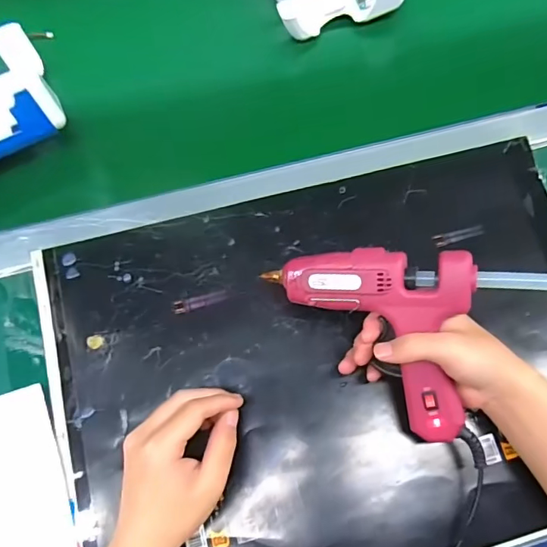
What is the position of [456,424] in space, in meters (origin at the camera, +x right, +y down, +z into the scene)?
(0.143, 0.118, 0.335)

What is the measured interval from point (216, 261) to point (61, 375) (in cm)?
16.8

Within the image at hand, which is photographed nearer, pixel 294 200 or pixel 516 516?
pixel 516 516

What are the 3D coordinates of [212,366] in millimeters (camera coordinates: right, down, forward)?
(-52, 85, 414)

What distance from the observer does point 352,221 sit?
44.9cm

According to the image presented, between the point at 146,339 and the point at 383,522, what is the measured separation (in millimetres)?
259

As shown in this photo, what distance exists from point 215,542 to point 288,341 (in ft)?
0.57

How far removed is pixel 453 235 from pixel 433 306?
136 mm

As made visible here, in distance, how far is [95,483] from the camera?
38.5 centimetres

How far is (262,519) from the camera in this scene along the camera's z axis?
361mm

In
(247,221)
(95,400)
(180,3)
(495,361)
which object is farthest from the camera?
(180,3)

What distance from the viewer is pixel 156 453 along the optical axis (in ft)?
1.03

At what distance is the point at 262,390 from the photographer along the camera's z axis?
40.3 cm

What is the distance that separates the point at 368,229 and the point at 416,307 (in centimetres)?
13.2

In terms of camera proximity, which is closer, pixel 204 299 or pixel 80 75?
pixel 204 299

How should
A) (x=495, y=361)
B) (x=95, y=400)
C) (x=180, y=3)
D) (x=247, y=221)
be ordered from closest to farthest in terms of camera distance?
(x=495, y=361) → (x=95, y=400) → (x=247, y=221) → (x=180, y=3)

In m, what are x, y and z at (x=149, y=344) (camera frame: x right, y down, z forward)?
(-0.108, 0.066, 0.426)

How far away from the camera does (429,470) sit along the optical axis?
14.10 inches

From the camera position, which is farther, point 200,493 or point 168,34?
point 168,34

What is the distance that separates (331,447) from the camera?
1.249ft

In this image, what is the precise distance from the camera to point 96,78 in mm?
829

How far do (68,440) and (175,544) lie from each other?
0.14m

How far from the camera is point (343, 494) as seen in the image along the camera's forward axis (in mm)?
366
